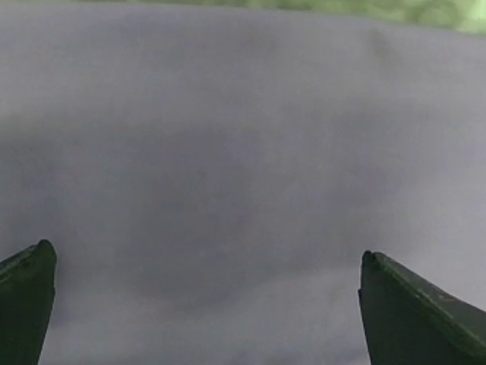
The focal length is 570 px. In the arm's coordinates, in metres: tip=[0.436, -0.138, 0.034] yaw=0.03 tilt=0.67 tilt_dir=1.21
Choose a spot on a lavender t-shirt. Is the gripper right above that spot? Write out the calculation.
Lavender t-shirt: pixel (231, 175)
Going straight down, the gripper lands at: (189, 236)
Error right in the image ≈ 0.013 m
Error up in the image ≈ 0.018 m
Image right, in the arm's axes = (cos(yaw), sin(yaw)) = (cos(0.03), sin(0.03)) = (1.000, 0.030)
Image up, in the arm's axes = (-sin(yaw), cos(yaw)) = (-0.030, 1.000)
Move = error right × image right + error up × image up = 0.013 × (1.000, 0.030) + 0.018 × (-0.030, 1.000) = (0.012, 0.018) m
Goal = tip + move = (0.436, -0.138) + (0.012, 0.018) = (0.448, -0.120) m
Length of the move = √(0.012² + 0.018²) = 0.022 m
Lined up (within 0.02 m)? 0.022 ≥ 0.02, so no
